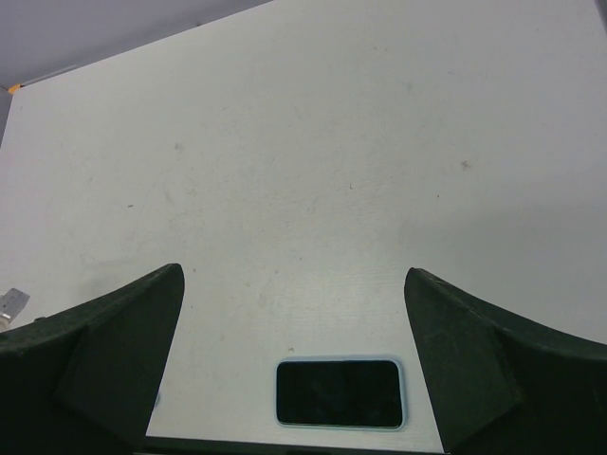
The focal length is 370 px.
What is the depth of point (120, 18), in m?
0.721
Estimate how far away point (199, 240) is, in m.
0.563
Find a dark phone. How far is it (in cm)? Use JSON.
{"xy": [319, 392], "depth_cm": 43.3}
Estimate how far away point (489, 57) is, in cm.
48.8
